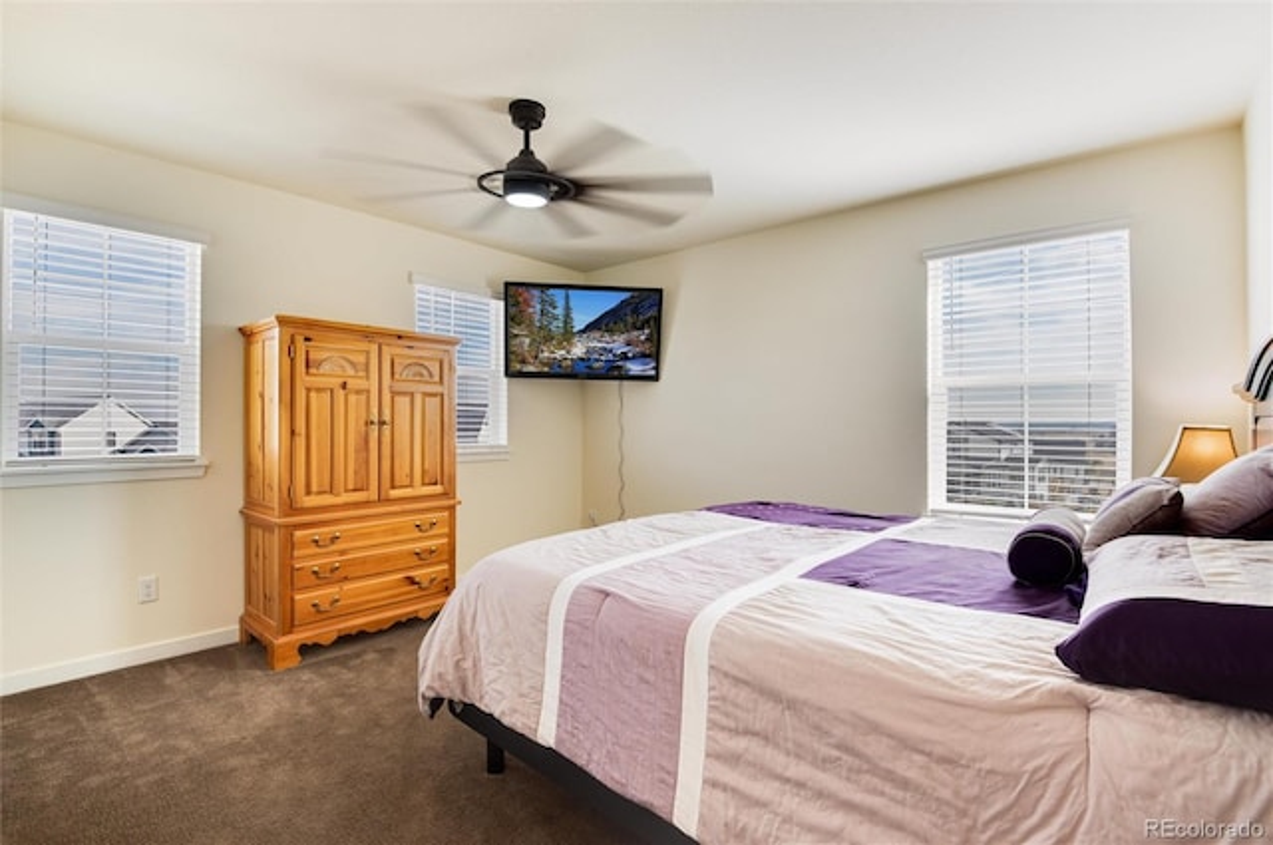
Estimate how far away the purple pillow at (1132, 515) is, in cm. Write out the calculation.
Edges: (1086, 530), (1182, 502)
Actual size ≈ 29.0 cm
Size in the image = √((1182 − 1086)² + (530 − 502)²) = 100 px
Focal length ≈ 580 px
Distance = focal length × actual size / size in the image = 580 × 29.0 / 100 = 168.2 cm
